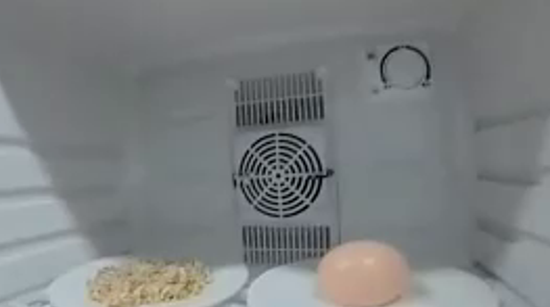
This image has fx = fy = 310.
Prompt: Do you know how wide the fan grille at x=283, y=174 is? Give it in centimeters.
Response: Around 8.1 centimeters across.

